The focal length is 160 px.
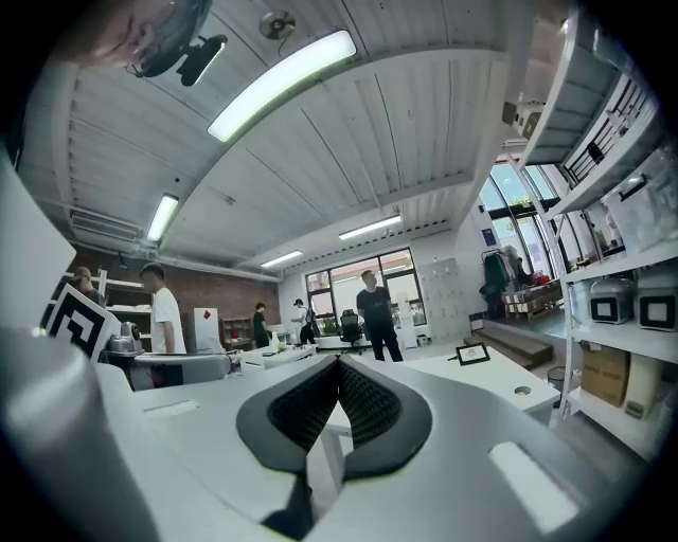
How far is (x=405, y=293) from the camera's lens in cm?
356.6

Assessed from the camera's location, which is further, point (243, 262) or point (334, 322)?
point (334, 322)

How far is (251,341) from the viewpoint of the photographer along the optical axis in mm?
3773

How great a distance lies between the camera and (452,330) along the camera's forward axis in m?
2.969

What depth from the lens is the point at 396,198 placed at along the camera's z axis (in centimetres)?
236.2

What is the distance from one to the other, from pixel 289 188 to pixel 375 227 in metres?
1.553

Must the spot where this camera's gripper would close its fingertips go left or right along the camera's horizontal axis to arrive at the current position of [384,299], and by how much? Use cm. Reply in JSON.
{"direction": "right", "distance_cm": 63.2}

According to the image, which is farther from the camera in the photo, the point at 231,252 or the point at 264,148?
the point at 231,252

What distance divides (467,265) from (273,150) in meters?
4.465

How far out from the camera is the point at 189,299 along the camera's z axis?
2841mm

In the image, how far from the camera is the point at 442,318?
3110mm

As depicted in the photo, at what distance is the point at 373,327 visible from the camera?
212.6 centimetres

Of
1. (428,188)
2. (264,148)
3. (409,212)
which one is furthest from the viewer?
(409,212)

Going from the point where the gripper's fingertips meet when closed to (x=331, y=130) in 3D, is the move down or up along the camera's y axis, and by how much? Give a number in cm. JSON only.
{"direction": "up", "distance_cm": 154.3}

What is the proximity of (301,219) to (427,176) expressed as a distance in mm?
2262

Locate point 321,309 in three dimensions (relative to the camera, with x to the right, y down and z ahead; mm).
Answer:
(-545, 1081, 5107)

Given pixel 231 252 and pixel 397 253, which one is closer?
pixel 231 252

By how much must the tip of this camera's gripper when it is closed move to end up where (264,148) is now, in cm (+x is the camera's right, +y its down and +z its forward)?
(-78.4, -141.8, 125.4)

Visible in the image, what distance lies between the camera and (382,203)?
244.3 cm

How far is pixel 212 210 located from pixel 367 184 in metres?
2.417

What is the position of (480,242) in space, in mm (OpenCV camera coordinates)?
(3584, -844, 3241)

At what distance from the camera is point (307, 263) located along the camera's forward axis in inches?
201.68

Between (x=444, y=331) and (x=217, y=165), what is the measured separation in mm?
4626

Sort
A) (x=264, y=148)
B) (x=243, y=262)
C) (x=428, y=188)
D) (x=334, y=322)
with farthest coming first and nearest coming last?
(x=334, y=322) > (x=243, y=262) > (x=428, y=188) > (x=264, y=148)

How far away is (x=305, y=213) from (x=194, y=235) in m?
2.244

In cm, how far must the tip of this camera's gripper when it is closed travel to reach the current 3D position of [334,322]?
493.9

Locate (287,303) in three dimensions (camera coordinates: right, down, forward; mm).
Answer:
(-1742, 929, 5336)
